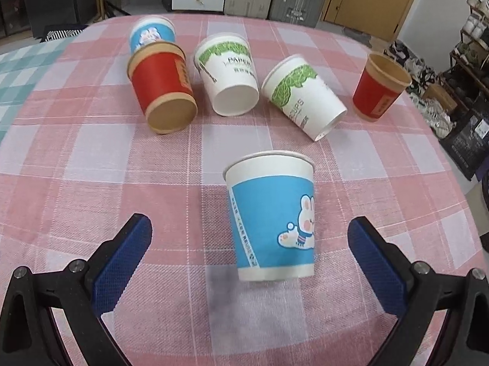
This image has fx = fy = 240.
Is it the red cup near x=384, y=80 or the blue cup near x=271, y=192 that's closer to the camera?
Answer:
blue cup
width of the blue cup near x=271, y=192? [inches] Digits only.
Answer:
2.4
